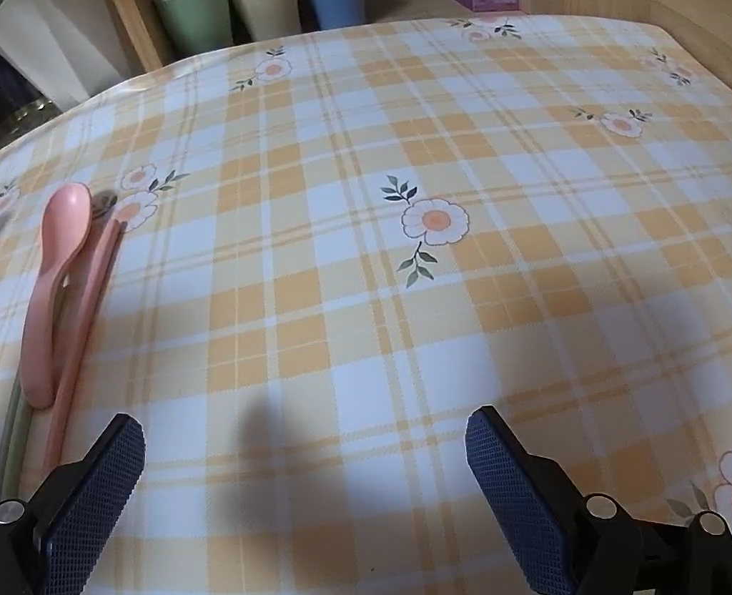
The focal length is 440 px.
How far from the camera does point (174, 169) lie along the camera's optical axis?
0.835 feet

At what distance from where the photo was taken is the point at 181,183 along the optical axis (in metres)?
0.244

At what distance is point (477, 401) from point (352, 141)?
0.166 metres

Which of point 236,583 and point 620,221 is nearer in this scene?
point 236,583

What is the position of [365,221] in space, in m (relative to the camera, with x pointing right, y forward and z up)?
(0.000, 0.201, 0.035)

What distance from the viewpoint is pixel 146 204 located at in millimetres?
236

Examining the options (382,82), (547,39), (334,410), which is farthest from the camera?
(547,39)

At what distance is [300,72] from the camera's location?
0.316 m

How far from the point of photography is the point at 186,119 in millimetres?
296

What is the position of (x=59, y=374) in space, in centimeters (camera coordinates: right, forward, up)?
(-13.8, 16.3, -3.5)

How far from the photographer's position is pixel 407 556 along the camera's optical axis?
114mm

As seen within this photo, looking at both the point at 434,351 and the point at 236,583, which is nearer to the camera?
the point at 236,583

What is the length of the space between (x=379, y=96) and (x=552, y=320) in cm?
19.3

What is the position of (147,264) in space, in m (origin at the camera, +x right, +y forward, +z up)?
(-0.110, 0.204, 0.017)

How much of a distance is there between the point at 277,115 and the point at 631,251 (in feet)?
0.752

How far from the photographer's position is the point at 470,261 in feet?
0.590

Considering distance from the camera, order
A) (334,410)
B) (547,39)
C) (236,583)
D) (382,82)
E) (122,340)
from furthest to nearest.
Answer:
(547,39) → (382,82) → (122,340) → (334,410) → (236,583)

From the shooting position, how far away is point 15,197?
0.281 meters

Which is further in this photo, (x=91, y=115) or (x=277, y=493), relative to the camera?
(x=91, y=115)

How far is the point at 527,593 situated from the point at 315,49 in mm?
389

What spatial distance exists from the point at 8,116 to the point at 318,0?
525mm

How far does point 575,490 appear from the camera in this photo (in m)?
0.077

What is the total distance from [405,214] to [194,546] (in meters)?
0.162
